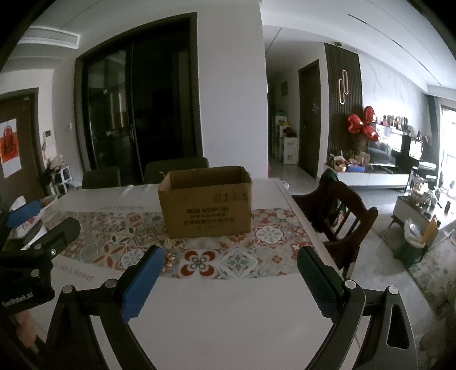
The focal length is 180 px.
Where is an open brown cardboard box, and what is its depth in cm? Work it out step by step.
Location: (205, 202)
Opposite edges: (160, 206), (251, 199)
Apparent size = √((251 − 160)² + (206 − 199)²) = 91 px
Physical size ≈ 22.7 cm
Distance from the camera = focal length × physical size / apparent size = 180 × 22.7 / 91 = 44.9 cm
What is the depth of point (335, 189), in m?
0.622
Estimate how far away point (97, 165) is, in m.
1.655
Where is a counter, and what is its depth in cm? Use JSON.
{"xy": [228, 327], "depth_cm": 23.5}
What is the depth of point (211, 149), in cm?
153.9
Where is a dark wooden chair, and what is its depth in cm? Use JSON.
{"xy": [342, 211], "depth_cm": 64.6}
